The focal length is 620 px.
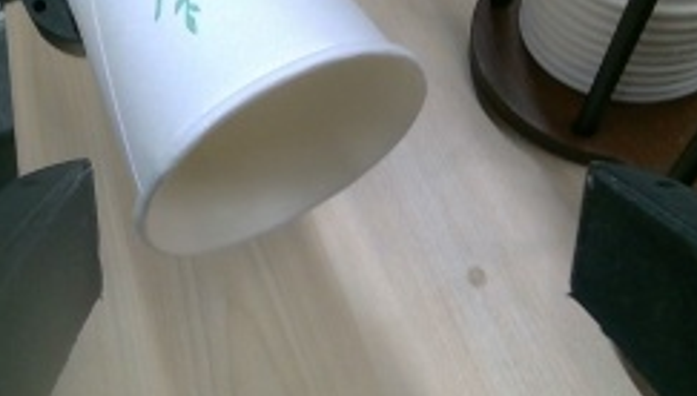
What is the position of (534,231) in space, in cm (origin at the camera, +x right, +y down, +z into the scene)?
(6.1, 1.0, 21.5)

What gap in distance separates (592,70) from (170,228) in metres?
0.150

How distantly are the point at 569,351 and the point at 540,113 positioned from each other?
7.9cm

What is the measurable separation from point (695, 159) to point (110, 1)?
144 mm

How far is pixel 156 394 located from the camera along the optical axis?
0.200 meters

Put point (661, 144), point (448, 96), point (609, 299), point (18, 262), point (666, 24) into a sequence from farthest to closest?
point (448, 96), point (661, 144), point (666, 24), point (609, 299), point (18, 262)

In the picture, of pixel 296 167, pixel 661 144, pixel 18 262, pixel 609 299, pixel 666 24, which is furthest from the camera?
pixel 661 144

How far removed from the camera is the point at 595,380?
0.633 feet

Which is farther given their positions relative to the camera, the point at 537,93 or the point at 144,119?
the point at 537,93

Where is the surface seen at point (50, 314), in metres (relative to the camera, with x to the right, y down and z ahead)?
(-0.036, 0.014, 0.073)

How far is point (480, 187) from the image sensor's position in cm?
22.4

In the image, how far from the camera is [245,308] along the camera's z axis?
21.1cm

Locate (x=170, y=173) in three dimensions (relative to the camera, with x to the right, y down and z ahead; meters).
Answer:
(-0.030, -0.004, 0.100)

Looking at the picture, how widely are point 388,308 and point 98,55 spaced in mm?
127

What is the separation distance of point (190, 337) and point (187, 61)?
13.1 centimetres

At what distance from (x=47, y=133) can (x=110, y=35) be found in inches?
6.43

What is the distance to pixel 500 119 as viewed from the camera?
0.775 feet

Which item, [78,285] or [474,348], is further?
[474,348]

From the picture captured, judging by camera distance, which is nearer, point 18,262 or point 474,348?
point 18,262

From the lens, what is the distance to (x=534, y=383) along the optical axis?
19.4 centimetres

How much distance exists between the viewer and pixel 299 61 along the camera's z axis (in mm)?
96

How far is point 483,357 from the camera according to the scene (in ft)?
0.651

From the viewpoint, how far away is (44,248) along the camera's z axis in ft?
0.232
